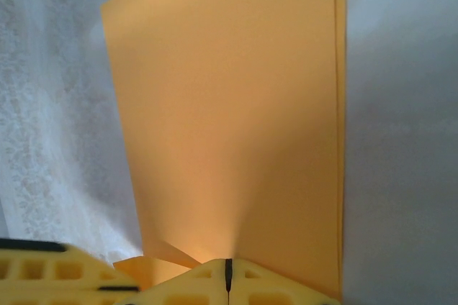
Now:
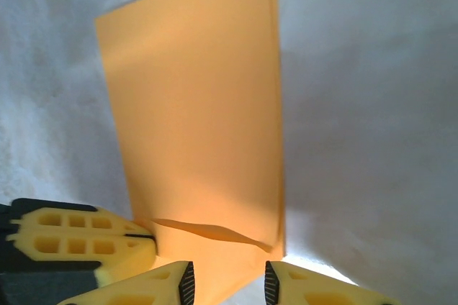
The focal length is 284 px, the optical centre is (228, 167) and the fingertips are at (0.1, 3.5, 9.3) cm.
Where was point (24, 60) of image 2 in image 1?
[40, 50]
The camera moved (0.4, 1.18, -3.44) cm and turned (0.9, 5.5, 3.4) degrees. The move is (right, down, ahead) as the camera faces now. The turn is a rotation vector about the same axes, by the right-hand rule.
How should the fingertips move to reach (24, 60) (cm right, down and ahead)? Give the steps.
In image 1: (40, 50)
Lens distortion: small
Corrected for the turn = (40, 50) rotated by (-0.9, -5.5, -3.4) degrees = (-8, 60)
Parallax in x = -8 - 24 = -32 px
Pixels from centre = -8 - 228 = -236 px
Depth = (focal length * move right - pixels from centre * move ahead) / parallax = (284 * 0.4 - (-236) * (-3.44)) / (-32) = (113.6 - 811.84) / (-32) = -698.24 / (-32) = 21.8 cm
Right of the camera: about -15.8 cm
Down from the camera: about -8.3 cm
Offset = (right, down, depth) - fingertips = (-15.8, -8.3, 21.8) - (0.1, 3.5, 9.3) = (-15.9, -11.8, 12.5) cm
Between the fingers? no
